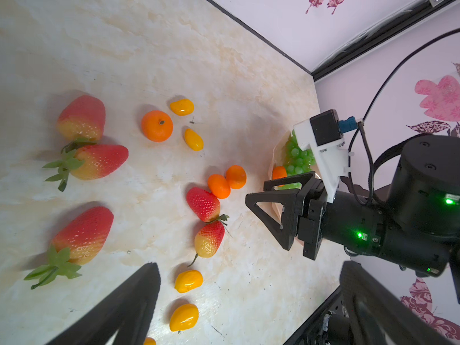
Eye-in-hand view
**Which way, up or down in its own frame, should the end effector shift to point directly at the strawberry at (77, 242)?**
Move the gripper down.

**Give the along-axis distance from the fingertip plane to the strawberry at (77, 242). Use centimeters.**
Around 7.2 cm to go.

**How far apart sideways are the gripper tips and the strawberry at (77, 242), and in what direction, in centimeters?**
My estimate is 16.3 cm left.

